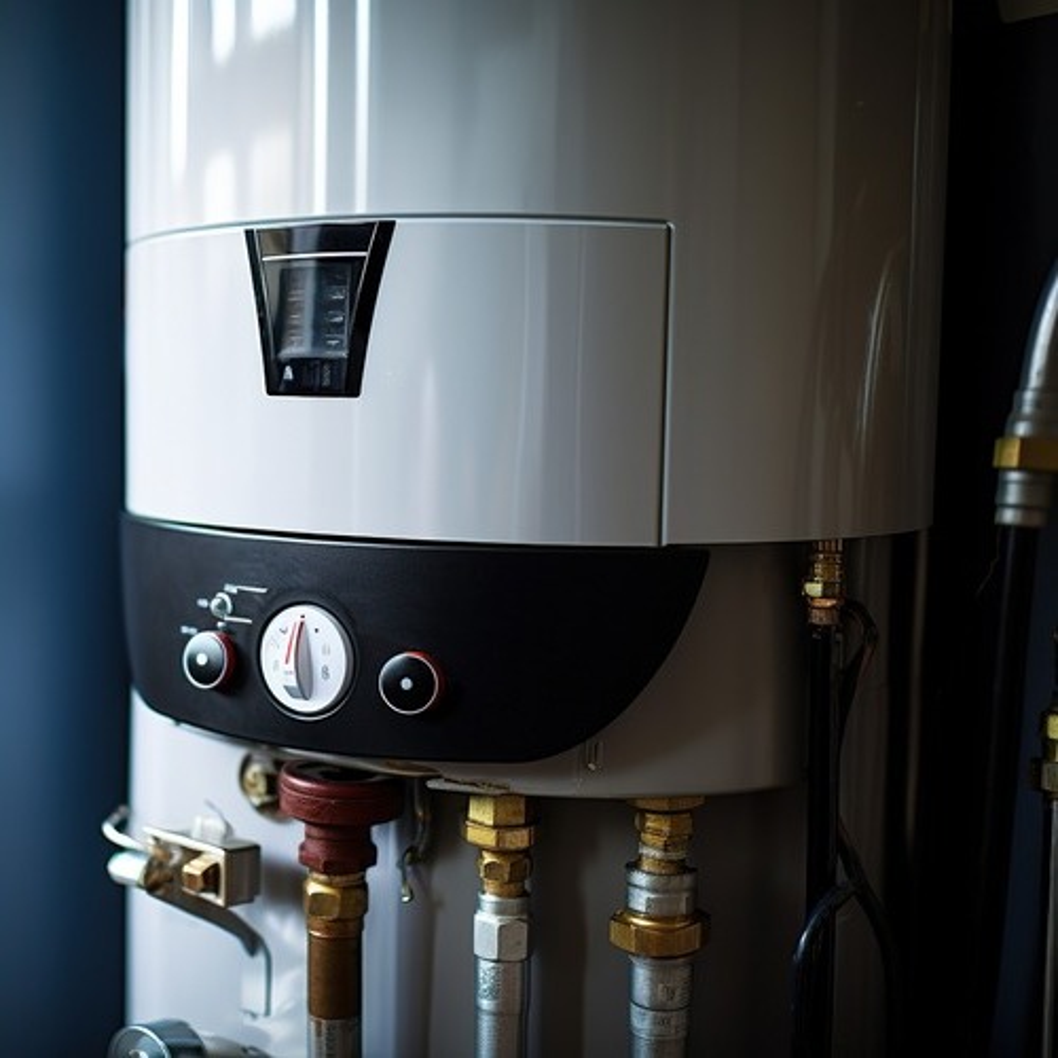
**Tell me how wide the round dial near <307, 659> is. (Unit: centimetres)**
~5.1 cm

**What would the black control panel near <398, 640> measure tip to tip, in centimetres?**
~24.5 cm

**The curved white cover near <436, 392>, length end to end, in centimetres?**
~23.6 cm

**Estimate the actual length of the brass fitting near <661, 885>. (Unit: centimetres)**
~7.4 cm

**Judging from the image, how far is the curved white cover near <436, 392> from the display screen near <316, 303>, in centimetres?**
~7.6 cm

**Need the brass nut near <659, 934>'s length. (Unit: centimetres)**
~4.5 cm

